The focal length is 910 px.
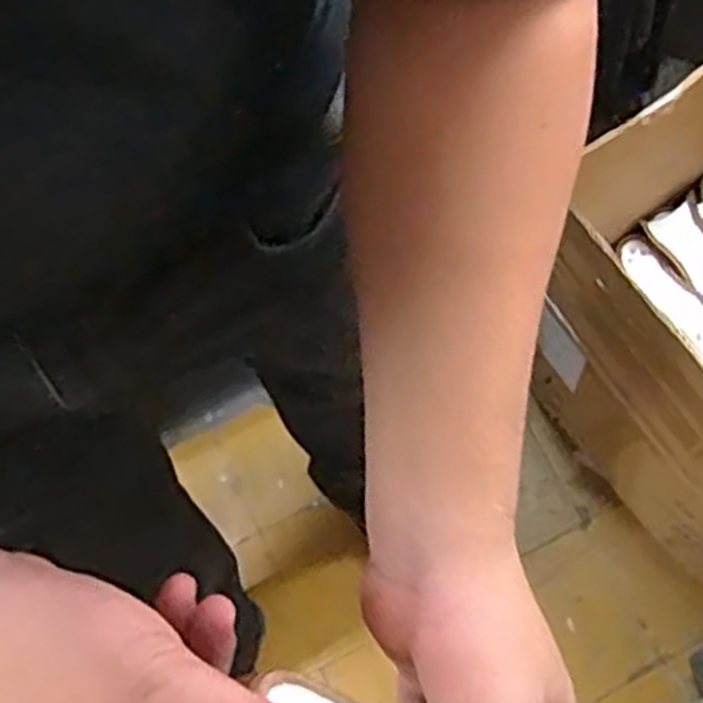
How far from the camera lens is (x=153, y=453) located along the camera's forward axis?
32.93 inches

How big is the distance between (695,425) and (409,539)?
0.595m

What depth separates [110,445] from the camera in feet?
2.632

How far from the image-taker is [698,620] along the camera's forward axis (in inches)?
46.31

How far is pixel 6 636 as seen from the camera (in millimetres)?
319

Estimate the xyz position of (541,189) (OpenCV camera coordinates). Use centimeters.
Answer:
(7.8, -6.6, 35.6)

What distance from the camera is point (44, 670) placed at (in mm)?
316

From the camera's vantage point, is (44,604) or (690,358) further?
(690,358)

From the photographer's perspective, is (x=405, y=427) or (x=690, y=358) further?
(x=690, y=358)

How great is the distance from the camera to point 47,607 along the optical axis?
325 millimetres

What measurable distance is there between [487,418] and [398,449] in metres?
0.042

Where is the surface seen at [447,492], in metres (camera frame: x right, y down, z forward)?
(0.041, 0.058, 0.380)

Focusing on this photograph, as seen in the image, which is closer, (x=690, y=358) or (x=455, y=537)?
(x=455, y=537)

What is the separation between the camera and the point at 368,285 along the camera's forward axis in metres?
0.400

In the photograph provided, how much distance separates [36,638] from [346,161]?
21.7 cm

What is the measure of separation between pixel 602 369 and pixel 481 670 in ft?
2.213

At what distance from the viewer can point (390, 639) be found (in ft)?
1.344

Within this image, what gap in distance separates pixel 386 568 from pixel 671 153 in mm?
1070

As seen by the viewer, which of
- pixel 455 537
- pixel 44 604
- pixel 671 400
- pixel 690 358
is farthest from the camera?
pixel 671 400

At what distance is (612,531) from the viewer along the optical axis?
123.0 centimetres

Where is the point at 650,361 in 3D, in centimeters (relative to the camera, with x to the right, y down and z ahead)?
(30.8, 0.9, 90.0)

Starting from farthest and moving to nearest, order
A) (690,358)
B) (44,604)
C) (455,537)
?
1. (690,358)
2. (455,537)
3. (44,604)

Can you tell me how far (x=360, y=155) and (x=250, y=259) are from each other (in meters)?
0.138
